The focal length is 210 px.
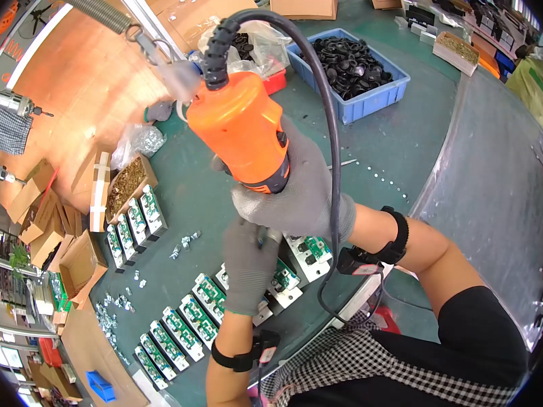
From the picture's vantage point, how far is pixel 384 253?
21.2 cm

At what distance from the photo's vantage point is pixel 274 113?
9.5 centimetres

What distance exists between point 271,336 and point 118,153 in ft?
2.041

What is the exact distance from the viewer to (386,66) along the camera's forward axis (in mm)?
370

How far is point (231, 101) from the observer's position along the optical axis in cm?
8.2

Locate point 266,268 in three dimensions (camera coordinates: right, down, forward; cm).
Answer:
(-0.7, 8.6, 26.5)

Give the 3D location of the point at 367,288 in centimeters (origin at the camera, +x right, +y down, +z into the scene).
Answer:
(19.2, 17.2, 36.3)

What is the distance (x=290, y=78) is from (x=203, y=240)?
0.487 meters

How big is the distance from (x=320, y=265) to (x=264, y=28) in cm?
60.3

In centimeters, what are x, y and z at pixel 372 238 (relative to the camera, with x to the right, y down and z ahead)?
(10.7, 3.8, 20.0)

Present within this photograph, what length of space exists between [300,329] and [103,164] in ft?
2.235

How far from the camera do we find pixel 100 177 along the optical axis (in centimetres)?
44.0

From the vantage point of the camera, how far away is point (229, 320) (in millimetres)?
238

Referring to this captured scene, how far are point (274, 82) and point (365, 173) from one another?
31.4 centimetres

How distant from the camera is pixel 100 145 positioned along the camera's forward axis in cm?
57.5

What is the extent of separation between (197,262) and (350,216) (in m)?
0.365

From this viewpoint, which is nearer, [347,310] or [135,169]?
[347,310]

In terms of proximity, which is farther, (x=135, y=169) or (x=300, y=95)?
(x=135, y=169)

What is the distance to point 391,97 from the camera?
0.387m

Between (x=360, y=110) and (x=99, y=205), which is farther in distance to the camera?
(x=99, y=205)

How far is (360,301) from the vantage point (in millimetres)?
364
